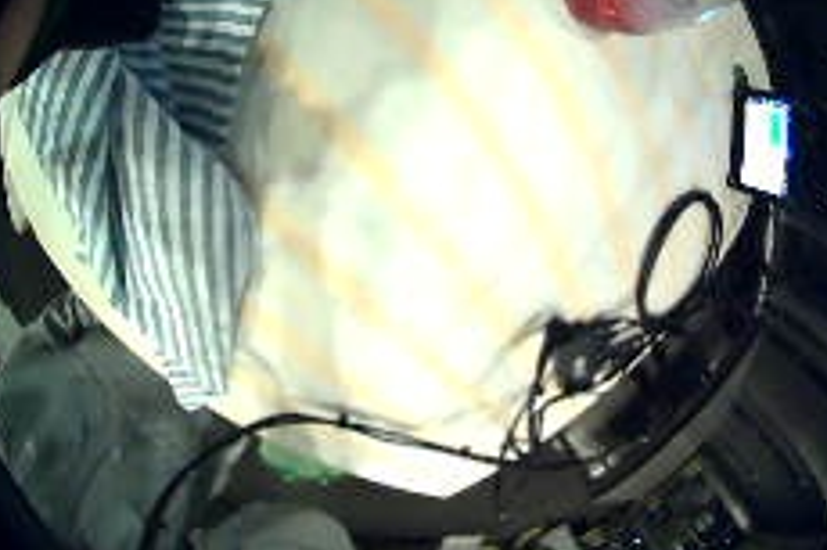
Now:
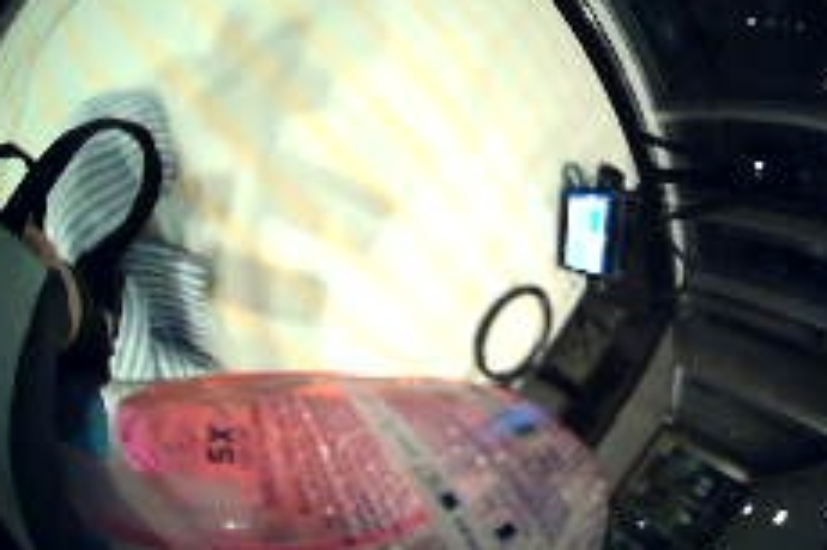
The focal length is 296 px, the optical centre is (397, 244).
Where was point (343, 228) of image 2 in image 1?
[527, 8]
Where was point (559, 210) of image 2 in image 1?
[732, 112]
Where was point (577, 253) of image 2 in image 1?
[752, 167]
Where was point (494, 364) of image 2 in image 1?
[653, 298]
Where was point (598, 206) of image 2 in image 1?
[779, 114]
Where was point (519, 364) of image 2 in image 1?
[673, 308]
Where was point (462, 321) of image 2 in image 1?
[646, 210]
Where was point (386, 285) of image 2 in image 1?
[576, 111]
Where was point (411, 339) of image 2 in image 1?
[590, 215]
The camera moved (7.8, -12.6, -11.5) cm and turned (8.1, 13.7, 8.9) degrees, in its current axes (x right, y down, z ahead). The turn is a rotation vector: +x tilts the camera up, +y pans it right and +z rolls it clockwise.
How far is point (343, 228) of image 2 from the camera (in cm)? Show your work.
Match in image 1: (527, 8)
Lens distortion: too large to triangulate
Depth ≈ 28.9 cm
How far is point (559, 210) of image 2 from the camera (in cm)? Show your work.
Match in image 1: (732, 112)
Lens distortion: too large to triangulate
Depth ≈ 37.7 cm
